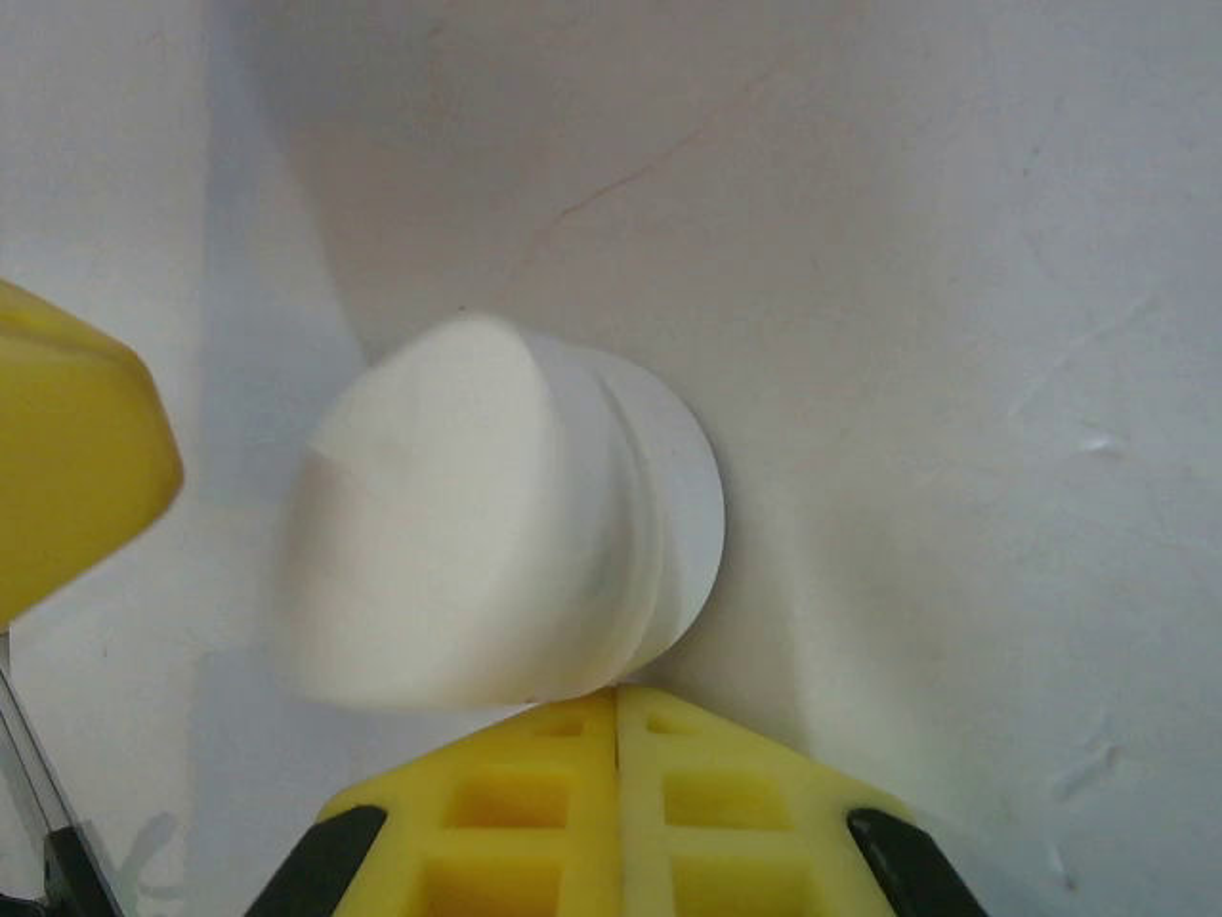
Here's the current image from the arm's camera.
The physical width of the white charging case comes out to 5.2 centimetres.
Seen from the camera, the white charging case lies at a depth of 6.9 centimetres.
